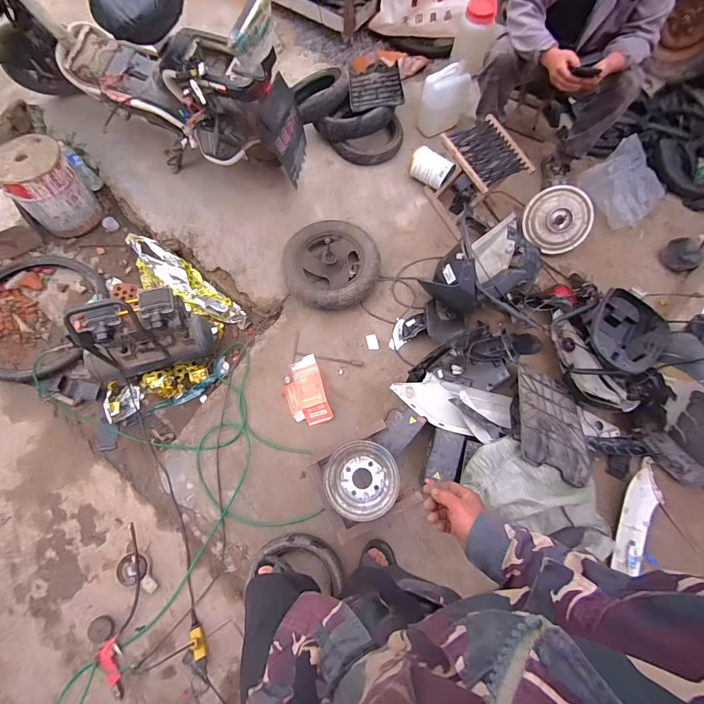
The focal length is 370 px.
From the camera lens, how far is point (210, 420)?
1451 millimetres

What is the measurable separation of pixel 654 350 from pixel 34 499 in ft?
7.444

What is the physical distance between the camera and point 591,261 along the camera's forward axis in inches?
64.89

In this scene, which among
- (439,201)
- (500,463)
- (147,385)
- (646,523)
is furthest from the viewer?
(439,201)

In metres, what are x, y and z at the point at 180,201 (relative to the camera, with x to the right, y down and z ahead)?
(-0.758, -0.668, 1.654)

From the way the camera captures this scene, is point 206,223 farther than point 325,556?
Yes

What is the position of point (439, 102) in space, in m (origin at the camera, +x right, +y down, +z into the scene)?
(0.394, -1.130, 1.692)

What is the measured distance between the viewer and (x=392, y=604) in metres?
0.508

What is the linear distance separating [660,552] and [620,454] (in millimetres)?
314

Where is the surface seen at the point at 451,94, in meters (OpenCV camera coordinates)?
(0.446, -1.155, 1.679)

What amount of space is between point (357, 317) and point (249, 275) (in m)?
0.520

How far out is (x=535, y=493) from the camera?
3.494 feet

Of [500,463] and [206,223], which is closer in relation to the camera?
[500,463]

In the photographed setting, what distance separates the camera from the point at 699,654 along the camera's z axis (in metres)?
0.217

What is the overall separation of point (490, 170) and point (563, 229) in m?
0.418

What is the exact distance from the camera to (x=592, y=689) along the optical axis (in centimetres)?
16.0

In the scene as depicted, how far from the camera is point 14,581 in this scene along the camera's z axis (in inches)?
49.46

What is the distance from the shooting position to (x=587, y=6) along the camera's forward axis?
130.5 cm

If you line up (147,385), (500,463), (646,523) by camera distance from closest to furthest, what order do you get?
(500,463) < (646,523) < (147,385)

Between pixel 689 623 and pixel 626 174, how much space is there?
1.952 m

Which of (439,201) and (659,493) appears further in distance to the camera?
(439,201)

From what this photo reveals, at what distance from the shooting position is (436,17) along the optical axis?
6.174 feet

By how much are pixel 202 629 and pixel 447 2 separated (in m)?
2.838
